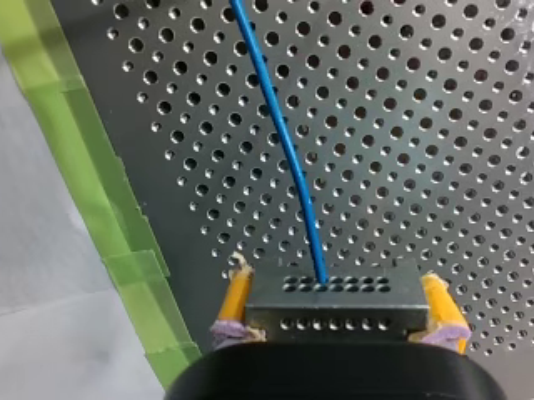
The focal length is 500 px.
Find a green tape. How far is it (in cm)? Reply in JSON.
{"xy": [22, 19], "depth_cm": 28.6}
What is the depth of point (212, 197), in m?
0.34
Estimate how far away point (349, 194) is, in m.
0.34
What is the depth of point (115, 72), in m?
0.30
